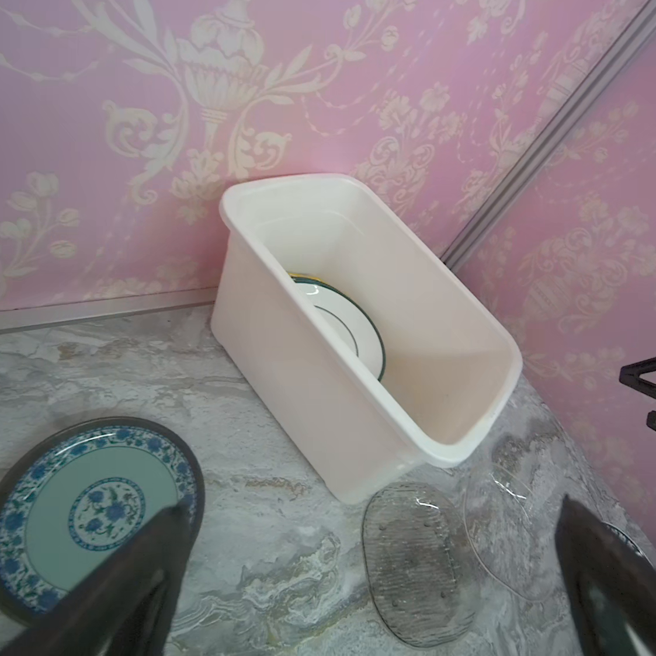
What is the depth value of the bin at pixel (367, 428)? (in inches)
14.2 in
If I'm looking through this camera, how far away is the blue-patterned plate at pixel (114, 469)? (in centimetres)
35.2 cm
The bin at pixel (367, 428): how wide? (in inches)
12.7 in
